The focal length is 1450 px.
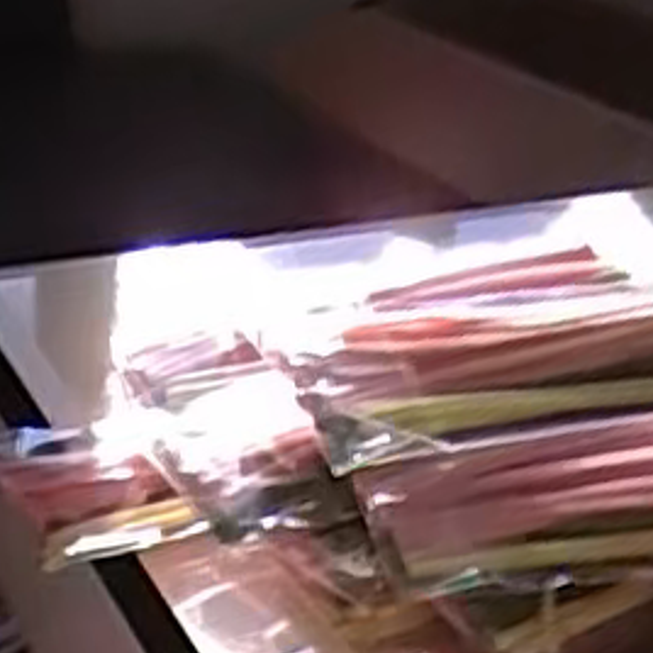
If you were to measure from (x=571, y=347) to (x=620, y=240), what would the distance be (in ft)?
1.408

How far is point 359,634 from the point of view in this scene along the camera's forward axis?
63.1 centimetres

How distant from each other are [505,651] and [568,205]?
2.069 ft

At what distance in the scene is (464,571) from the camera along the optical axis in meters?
0.570

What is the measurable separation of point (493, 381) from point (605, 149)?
39.43 inches

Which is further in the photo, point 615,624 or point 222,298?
point 222,298

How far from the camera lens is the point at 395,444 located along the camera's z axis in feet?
1.961

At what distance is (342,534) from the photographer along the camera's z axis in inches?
23.44

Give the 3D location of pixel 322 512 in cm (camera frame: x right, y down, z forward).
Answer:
(-0.1, 7.6, 59.0)

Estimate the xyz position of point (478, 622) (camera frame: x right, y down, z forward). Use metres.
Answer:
(0.061, 0.119, 0.582)

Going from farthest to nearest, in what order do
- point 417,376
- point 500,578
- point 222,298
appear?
1. point 222,298
2. point 417,376
3. point 500,578

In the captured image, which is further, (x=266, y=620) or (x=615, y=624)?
(x=266, y=620)

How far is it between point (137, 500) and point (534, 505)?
19.5cm

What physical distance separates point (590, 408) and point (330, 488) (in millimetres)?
144

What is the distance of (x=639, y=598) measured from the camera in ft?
2.031

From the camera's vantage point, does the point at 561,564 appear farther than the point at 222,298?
No

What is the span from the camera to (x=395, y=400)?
61.8 centimetres

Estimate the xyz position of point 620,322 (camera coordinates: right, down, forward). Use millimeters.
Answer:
(144, -2, 715)

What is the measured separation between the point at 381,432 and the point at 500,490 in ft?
0.191

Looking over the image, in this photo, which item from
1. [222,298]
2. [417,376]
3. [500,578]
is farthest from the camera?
[222,298]

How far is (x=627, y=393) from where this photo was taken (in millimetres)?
682

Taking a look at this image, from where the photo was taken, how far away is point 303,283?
1.132 m

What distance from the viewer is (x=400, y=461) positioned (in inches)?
23.65
